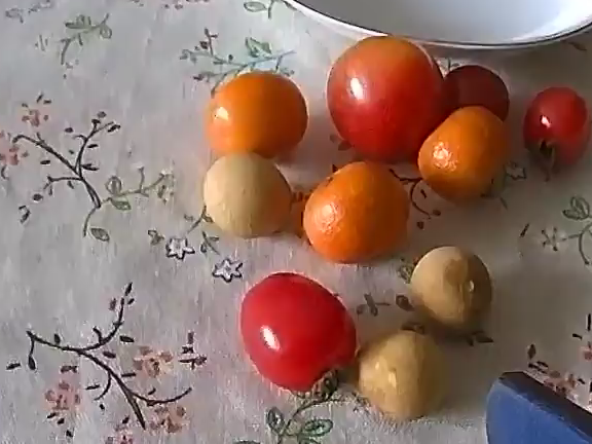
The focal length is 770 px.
Q1. Would the tan longan be on the right or left hand side of a person looking over the camera's shoulder?
A1. Right

Q2. If a gripper carried one of them right in front of its camera, which would leave less of the scene visible, the big tomato at (384, 96) or the tan longan?
A2. The big tomato

Q3. Is the tan longan the wrong answer to 'which is more to the left in this image, the tan longan or the small red tomato at (297, 330)?'
A3. Yes

Q4. If the robot must push one through a tight opening, which is the riskier choice, the tan longan or the big tomato at (384, 96)?
A4. The big tomato

